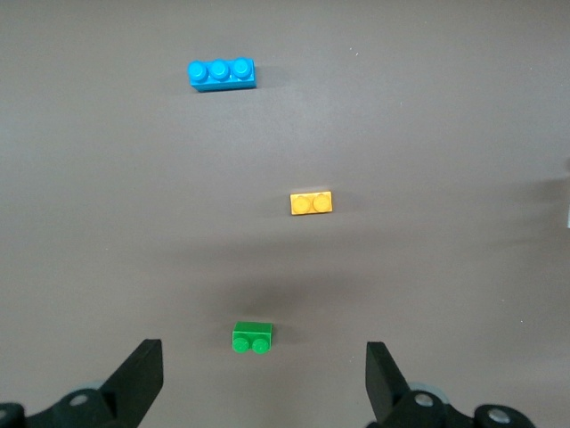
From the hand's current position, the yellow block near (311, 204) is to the right.
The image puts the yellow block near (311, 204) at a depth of 528 millimetres.
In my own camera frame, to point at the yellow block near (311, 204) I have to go up.
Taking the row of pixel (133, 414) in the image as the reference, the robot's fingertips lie above it.
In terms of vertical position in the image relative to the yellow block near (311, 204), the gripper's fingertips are further down.
